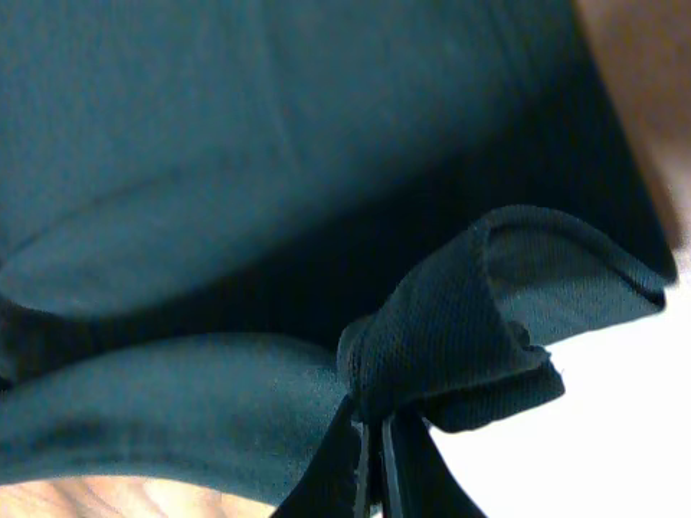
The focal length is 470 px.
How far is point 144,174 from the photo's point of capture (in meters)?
0.259

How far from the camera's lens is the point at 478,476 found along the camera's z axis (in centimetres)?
18.8

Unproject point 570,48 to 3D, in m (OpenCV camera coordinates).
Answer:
(0.064, -0.060, 0.129)

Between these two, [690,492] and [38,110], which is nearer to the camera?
[690,492]

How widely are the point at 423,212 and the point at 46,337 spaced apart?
1.189ft

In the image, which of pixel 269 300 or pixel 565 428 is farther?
pixel 269 300

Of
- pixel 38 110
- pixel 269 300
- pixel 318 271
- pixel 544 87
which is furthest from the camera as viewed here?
pixel 38 110

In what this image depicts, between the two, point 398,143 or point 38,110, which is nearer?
point 398,143

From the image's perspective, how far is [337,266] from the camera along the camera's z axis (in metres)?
0.200

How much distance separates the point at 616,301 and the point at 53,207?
1.124ft

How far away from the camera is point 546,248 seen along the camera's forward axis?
0.132 metres

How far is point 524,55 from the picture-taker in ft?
0.448

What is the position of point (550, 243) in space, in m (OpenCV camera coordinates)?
(0.059, -0.004, 0.132)

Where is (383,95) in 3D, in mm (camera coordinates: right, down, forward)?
(14, -59, 166)

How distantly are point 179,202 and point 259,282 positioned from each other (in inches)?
2.52

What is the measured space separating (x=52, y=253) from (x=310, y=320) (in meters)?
0.236

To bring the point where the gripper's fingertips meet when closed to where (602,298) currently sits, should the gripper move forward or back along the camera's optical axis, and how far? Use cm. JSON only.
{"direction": "forward", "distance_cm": 4.2}

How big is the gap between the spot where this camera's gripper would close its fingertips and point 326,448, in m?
0.027

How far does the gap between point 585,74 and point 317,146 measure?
10.0 centimetres

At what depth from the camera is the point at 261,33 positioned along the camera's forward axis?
19.0 centimetres

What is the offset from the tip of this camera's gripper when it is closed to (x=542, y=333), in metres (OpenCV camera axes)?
(0.058, -0.010, 0.053)

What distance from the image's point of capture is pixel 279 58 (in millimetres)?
187

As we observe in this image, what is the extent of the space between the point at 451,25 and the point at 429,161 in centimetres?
4.4

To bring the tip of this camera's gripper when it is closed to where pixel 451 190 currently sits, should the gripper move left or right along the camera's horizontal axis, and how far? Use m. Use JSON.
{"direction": "right", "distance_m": 0.032}

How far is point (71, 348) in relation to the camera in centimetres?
37.4

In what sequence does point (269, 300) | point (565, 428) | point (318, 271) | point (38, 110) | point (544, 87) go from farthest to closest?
point (38, 110) > point (269, 300) > point (318, 271) > point (565, 428) > point (544, 87)

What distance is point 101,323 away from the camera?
0.334 m
